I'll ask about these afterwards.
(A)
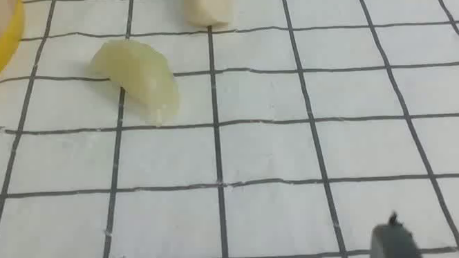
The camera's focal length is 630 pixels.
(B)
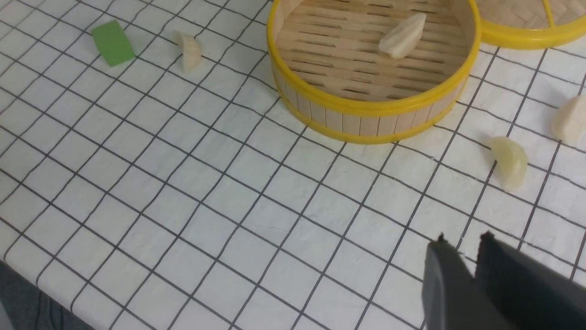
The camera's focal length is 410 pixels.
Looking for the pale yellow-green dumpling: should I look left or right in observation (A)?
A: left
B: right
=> A
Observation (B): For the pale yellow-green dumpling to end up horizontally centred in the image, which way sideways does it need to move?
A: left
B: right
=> A
